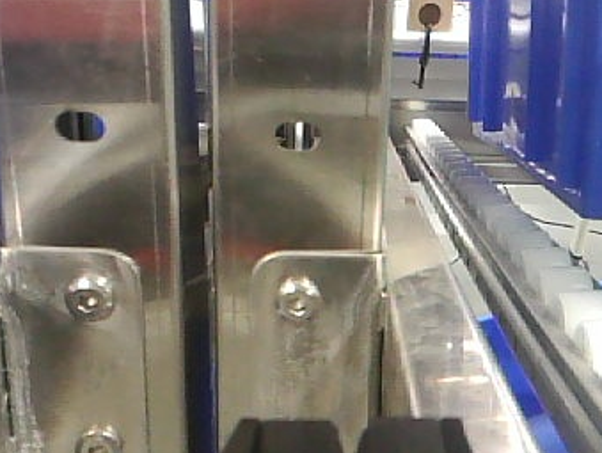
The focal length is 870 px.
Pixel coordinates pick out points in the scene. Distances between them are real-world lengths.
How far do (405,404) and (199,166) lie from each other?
98mm

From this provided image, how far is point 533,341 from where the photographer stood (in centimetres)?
36.2

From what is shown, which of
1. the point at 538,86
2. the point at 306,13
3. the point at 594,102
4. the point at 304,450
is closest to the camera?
the point at 304,450

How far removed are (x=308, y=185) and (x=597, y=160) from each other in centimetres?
30.6

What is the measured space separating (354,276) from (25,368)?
101mm

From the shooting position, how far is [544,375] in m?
0.336

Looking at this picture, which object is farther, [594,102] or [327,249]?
[594,102]

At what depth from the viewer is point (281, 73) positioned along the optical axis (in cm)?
23.2

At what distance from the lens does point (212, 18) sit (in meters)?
0.235

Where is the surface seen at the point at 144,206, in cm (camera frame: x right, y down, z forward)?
(-4.3, -0.5, 24.1)

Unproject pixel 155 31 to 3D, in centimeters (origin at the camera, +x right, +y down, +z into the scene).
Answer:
(-3.8, -5.1, 23.0)

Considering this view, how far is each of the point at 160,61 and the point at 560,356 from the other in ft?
0.623

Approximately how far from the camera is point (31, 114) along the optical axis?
0.238 meters

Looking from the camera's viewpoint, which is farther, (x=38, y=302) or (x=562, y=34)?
(x=562, y=34)

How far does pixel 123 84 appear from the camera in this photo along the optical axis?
22.9 centimetres

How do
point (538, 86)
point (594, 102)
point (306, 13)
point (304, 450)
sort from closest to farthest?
point (304, 450)
point (306, 13)
point (594, 102)
point (538, 86)

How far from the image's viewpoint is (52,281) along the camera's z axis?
0.833 feet

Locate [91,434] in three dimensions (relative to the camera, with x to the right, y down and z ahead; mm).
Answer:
(-63, 62, 266)

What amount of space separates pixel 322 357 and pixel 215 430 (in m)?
0.046

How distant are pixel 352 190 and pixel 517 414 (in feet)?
0.295

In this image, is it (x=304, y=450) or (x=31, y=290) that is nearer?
(x=304, y=450)

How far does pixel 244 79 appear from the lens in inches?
9.24

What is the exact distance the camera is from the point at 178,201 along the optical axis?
0.247 metres
